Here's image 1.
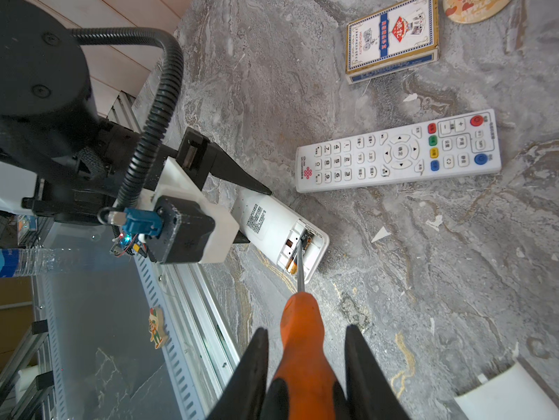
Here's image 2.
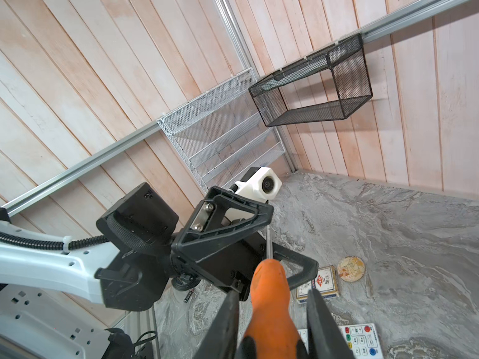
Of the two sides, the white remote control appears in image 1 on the right.
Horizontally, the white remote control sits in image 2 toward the right.
